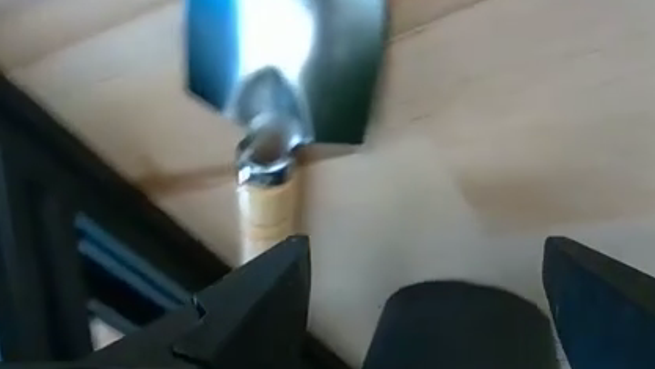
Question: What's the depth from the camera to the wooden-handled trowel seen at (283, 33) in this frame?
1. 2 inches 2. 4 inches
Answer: 2

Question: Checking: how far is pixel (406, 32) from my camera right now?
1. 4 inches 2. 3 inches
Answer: 1

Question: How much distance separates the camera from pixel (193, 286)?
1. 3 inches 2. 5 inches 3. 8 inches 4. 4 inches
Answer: 3

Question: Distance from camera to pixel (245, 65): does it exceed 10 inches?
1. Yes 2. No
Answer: 2

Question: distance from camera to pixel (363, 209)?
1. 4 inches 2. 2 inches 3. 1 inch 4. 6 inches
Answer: 4

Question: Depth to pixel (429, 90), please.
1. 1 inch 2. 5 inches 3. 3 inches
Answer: 2

